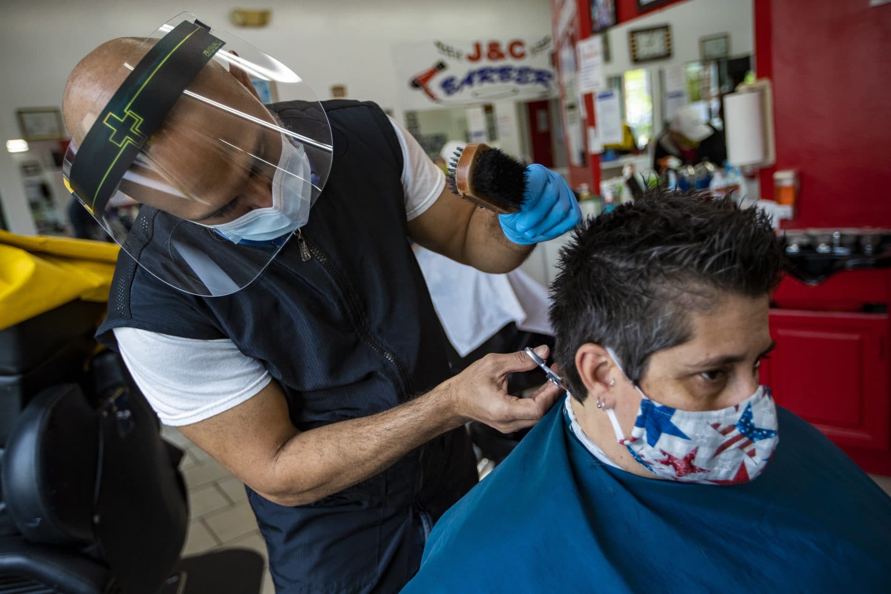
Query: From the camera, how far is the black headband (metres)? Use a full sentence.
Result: The camera sees the black headband at a depth of 0.642 metres.
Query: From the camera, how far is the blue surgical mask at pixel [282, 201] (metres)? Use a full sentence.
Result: The camera sees the blue surgical mask at pixel [282, 201] at a depth of 0.748 metres.
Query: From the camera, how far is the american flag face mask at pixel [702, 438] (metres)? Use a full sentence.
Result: The camera sees the american flag face mask at pixel [702, 438] at a depth of 0.675 metres.
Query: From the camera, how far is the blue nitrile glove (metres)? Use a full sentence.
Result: The camera sees the blue nitrile glove at a depth of 0.769 metres.
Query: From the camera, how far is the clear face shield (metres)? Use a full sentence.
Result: The camera sees the clear face shield at a depth of 0.675 metres.
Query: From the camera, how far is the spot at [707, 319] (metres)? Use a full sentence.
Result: The camera sees the spot at [707, 319] at a depth of 0.659 metres.
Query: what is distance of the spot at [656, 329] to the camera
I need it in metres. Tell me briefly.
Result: The depth at the spot at [656, 329] is 0.670 metres.
